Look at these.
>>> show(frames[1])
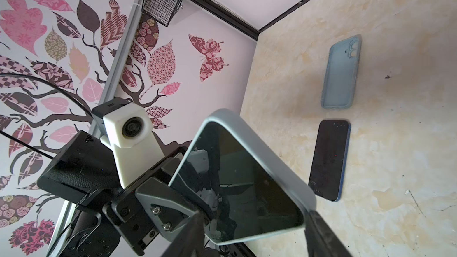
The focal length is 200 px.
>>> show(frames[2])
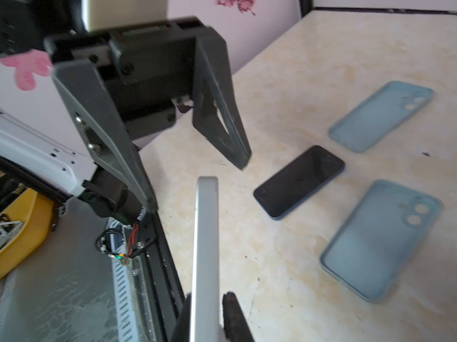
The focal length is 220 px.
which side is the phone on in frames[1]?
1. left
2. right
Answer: 2
